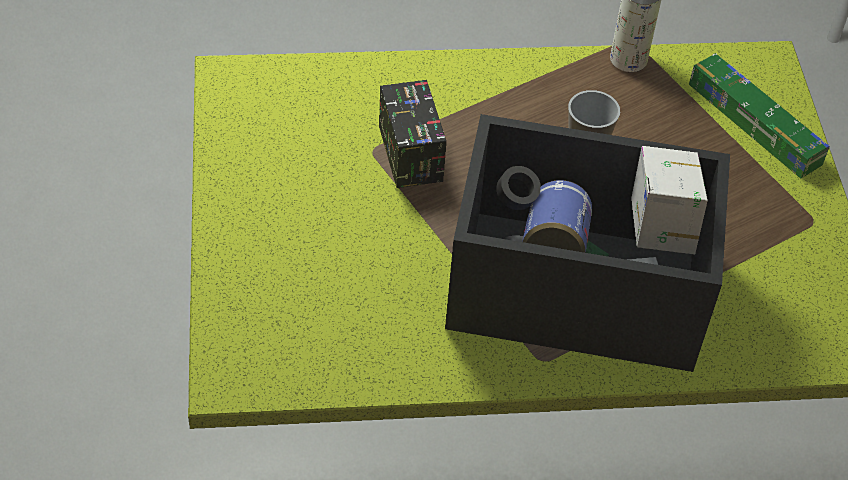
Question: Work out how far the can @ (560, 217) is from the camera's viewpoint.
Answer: 1.69 meters.

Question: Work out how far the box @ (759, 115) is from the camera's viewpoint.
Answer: 1.97 meters.

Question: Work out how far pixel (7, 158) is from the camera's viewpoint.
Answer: 2.99 meters.

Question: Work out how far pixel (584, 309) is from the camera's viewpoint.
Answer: 1.70 meters.

